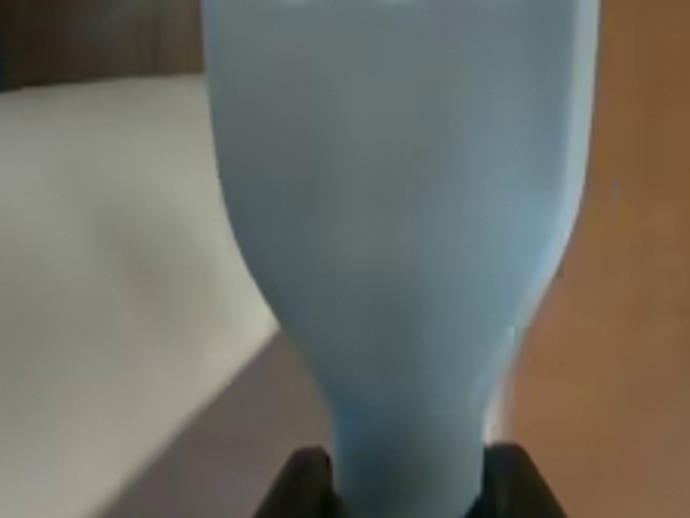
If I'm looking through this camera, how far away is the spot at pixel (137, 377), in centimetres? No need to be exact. The spot at pixel (137, 377) sits about 19 cm away.
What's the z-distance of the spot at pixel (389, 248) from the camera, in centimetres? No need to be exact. The spot at pixel (389, 248) sits about 8 cm away.
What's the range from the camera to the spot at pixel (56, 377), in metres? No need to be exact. About 0.16 m from the camera.
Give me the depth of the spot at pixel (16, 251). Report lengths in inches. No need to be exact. About 6 in.
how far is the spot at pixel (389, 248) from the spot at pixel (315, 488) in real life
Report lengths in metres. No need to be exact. Estimated: 0.02 m.
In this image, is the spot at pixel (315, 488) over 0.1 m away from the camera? No.
